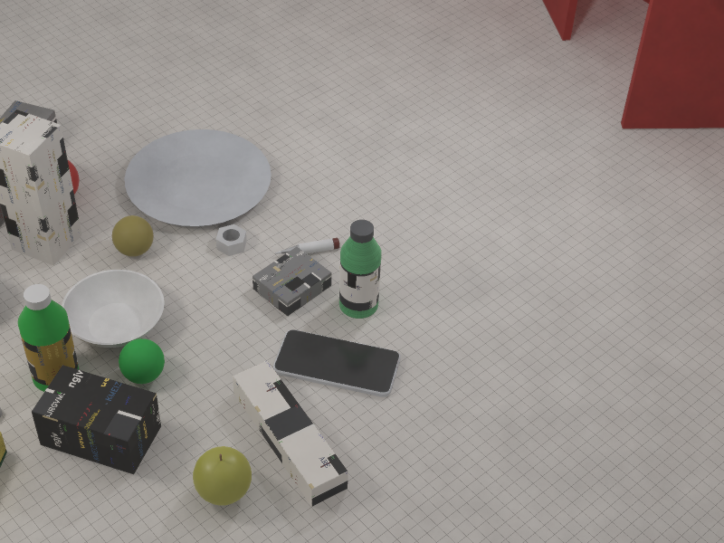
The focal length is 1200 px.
Distance from the spot at pixel (319, 21) to the box @ (36, 188) (feet)?
=> 2.3 ft
For this image, determine the depth of the plate @ (197, 177). Give it in feet.
=> 5.9 ft
i need the depth for the box @ (36, 188)
Give it in feet.
=> 5.1 ft
Using depth, how far is the plate @ (197, 177) from the marker @ (315, 246) (feet)?
=> 0.8 ft
Give me the depth of the marker @ (315, 246). Give it in feet.
=> 5.5 ft
whats closer to the camera the spot at pixel (411, 22) or the spot at pixel (454, 202)
=> the spot at pixel (454, 202)
Please tell me the depth of the bowl @ (113, 308) as seen from the camera. Give it in feet.
=> 5.3 ft
Checking: how far is the spot at pixel (347, 34) from my camera right now (feet)?
=> 6.8 ft
